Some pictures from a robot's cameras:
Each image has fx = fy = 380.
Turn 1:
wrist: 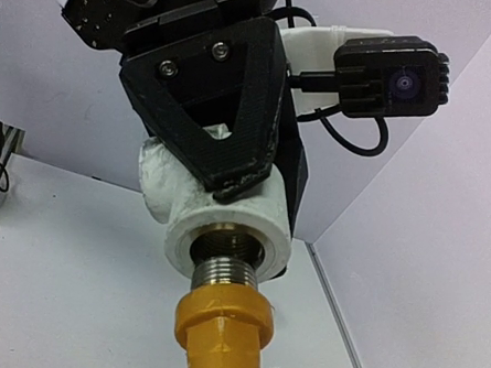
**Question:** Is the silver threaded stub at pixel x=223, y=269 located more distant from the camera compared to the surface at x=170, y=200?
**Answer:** No.

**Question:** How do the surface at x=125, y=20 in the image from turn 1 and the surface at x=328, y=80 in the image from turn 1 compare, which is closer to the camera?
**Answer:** The surface at x=328, y=80 in the image from turn 1.

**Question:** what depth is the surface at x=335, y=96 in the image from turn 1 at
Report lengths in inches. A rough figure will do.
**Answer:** Approximately 7 in.

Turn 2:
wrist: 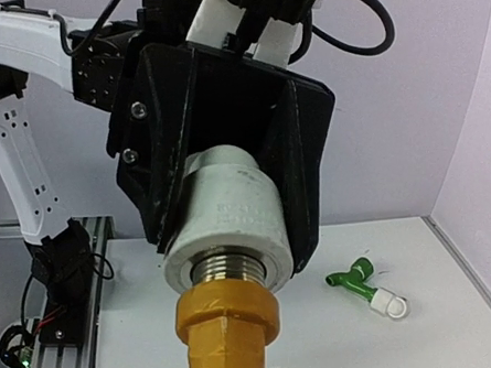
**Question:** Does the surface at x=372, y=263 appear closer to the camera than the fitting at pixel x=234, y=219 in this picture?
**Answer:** No.

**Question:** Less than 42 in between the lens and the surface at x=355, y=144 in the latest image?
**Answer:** Yes.

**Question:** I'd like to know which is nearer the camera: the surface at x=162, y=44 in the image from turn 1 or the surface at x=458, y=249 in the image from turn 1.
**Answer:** The surface at x=162, y=44 in the image from turn 1.

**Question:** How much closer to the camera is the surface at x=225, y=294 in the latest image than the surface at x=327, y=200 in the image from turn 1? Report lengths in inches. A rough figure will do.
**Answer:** 32 in.

